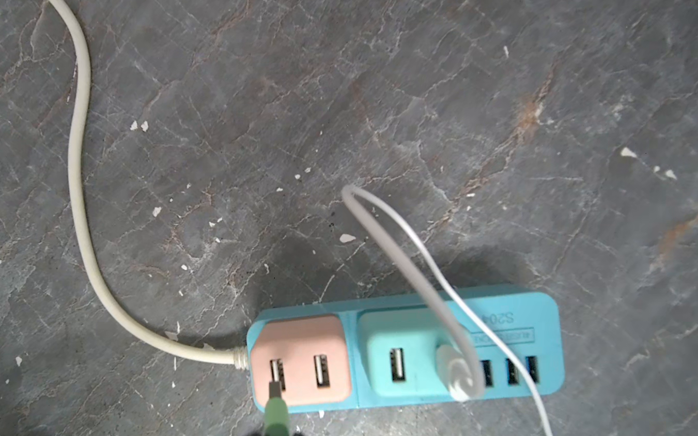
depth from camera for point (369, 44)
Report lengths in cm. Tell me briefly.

Measured from the camera, point (369, 44) is 22.7 cm away.

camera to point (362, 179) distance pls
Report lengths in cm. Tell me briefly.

Point (362, 179) has a depth from the camera of 22.0 cm.

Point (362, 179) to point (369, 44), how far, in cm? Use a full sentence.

The actual distance between point (362, 179) and point (369, 44) is close to 7.7 cm.

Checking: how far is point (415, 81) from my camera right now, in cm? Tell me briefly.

The camera depth at point (415, 81) is 22.7 cm.

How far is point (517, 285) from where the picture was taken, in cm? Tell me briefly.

The distance between the lens and point (517, 285) is 22.3 cm.

